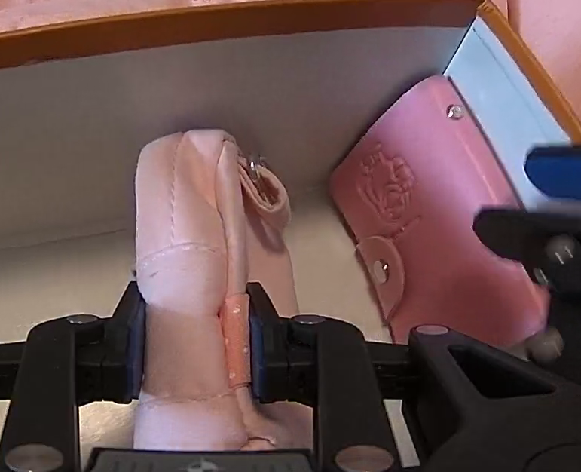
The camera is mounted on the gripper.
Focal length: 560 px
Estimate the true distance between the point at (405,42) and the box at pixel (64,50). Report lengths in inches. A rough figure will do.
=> The actual distance between the point at (405,42) and the box at pixel (64,50) is close to 5 inches.
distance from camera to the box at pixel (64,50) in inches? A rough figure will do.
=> Seen from the camera, the box at pixel (64,50) lies at a depth of 6 inches.
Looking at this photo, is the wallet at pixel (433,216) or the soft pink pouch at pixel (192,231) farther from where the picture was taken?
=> Given the wallet at pixel (433,216) and the soft pink pouch at pixel (192,231), the farther one from the lens is the wallet.
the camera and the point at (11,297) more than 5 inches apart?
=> yes
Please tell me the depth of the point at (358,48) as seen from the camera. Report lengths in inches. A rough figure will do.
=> The distance between the lens and the point at (358,48) is 7 inches.
